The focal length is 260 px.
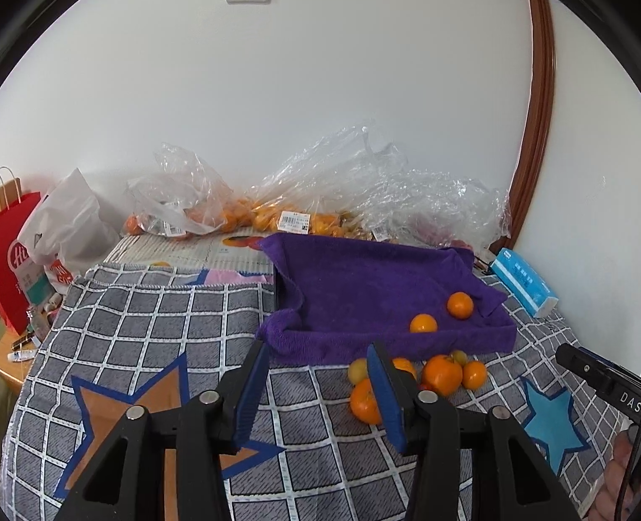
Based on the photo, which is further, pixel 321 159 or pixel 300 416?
pixel 321 159

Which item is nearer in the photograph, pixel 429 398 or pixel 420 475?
pixel 420 475

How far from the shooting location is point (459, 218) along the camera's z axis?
1.422ft

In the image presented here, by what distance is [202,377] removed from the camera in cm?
18.9

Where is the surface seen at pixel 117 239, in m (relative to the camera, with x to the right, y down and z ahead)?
(-0.433, -0.057, 0.429)

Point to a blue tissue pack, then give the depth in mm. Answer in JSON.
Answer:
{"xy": [524, 282], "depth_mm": 382}

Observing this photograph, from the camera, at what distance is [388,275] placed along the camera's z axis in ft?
1.282

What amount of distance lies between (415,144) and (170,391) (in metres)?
0.606

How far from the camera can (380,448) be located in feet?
0.523

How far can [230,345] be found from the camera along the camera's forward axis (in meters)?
0.223

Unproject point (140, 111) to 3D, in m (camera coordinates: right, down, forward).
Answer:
(-0.361, -0.315, 0.365)

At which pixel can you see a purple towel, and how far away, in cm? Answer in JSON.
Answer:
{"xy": [364, 284], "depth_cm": 35.7}

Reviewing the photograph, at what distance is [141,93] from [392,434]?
0.620 m

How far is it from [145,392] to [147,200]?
0.790 feet

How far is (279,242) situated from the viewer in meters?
0.351

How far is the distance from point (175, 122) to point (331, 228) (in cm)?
38.0

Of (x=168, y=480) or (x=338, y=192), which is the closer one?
(x=168, y=480)

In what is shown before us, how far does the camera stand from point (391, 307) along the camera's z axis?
0.322m

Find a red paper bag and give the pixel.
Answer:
[12, 259]

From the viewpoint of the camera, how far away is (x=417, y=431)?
0.200 ft
